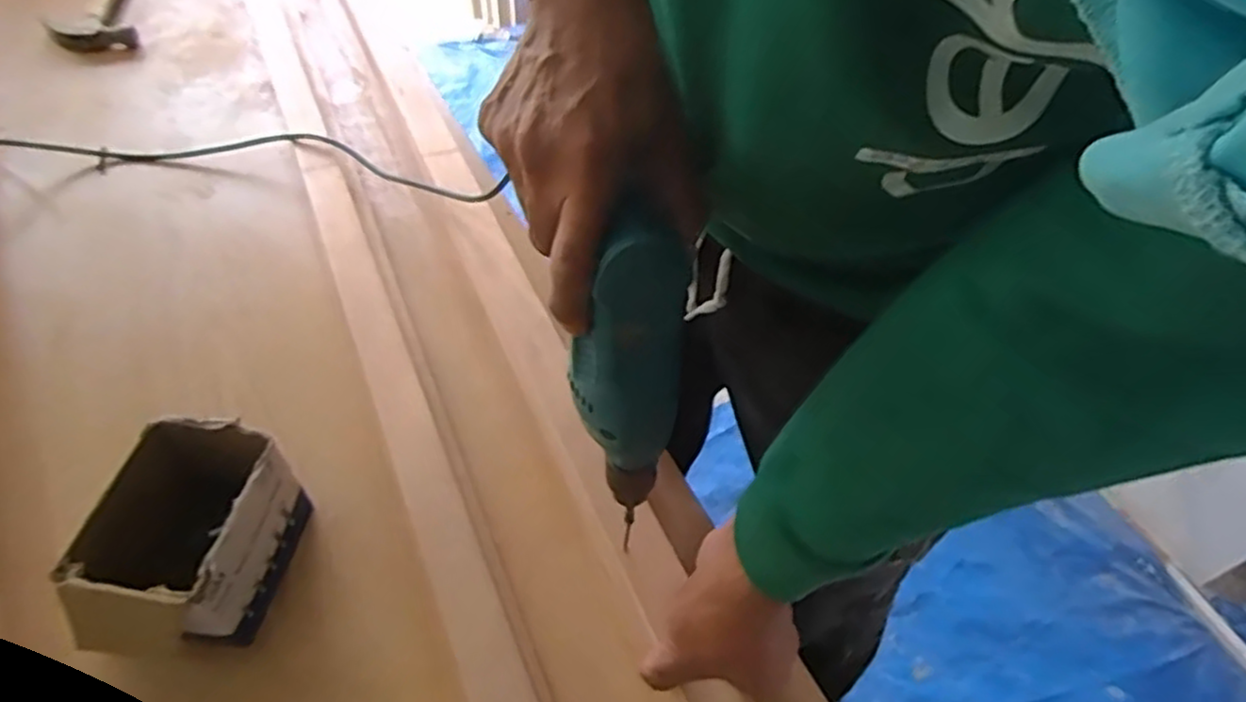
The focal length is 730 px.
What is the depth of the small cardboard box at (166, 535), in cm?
53.1
